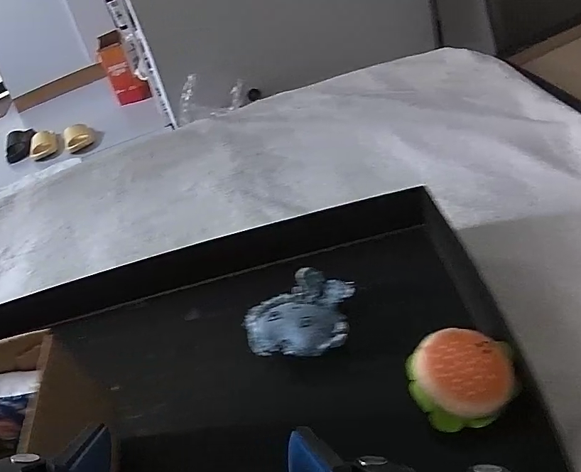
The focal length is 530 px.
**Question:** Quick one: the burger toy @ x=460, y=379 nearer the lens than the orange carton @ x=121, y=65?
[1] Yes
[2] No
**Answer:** 1

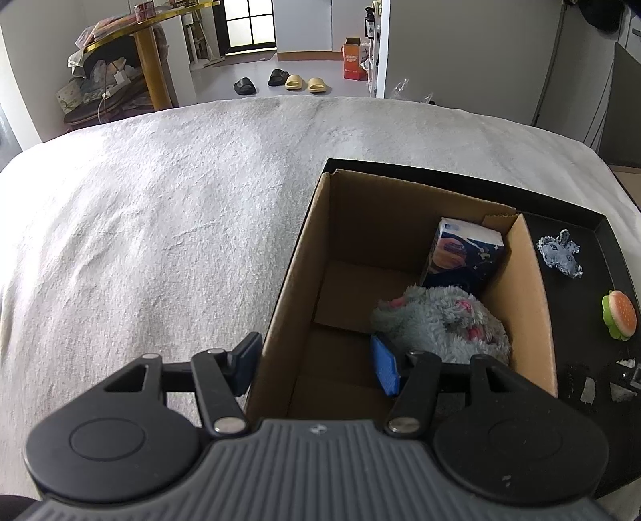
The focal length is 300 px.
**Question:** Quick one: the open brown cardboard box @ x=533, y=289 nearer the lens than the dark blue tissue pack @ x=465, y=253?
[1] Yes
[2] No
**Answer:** 1

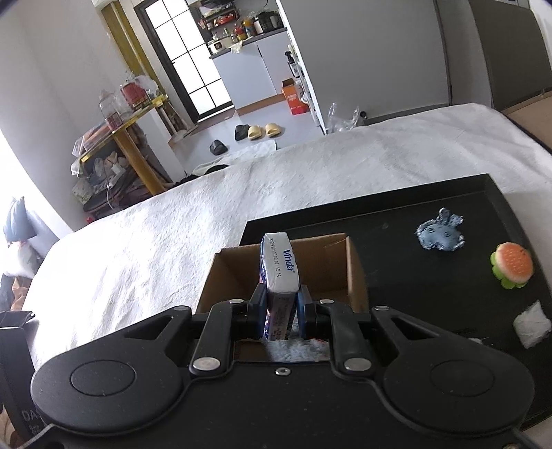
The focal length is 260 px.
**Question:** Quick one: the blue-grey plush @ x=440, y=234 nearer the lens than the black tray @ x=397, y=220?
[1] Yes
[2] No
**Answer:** 1

